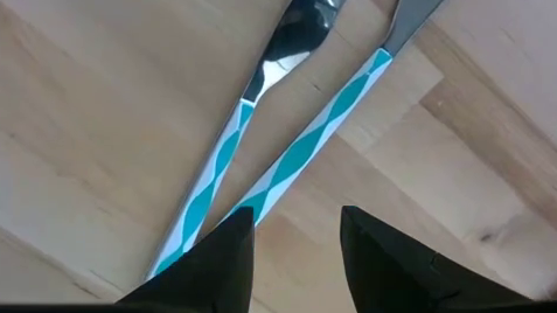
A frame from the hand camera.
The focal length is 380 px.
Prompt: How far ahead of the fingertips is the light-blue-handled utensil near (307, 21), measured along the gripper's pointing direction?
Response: Close to 0.051 m.

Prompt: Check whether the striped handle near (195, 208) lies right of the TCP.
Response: No.

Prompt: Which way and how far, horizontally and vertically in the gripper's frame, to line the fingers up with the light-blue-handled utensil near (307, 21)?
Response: Move the gripper 0.004 m right and 0.055 m up.

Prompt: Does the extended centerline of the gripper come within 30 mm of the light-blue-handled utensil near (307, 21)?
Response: No.

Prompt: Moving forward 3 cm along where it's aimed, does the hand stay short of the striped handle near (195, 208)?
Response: Yes.

